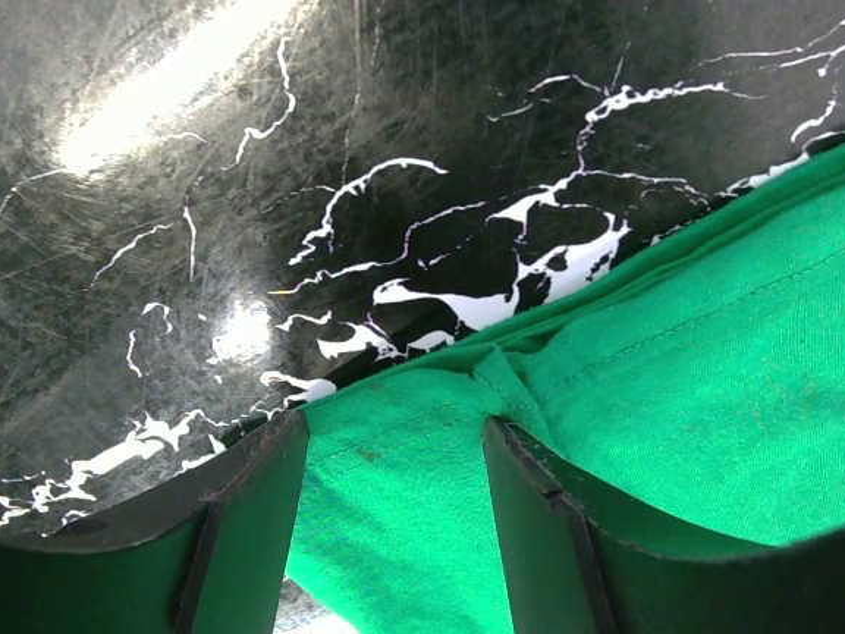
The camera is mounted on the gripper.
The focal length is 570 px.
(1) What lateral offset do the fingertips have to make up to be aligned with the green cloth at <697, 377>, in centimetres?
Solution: right by 7.7
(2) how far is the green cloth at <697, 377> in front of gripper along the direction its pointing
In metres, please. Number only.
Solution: 0.007
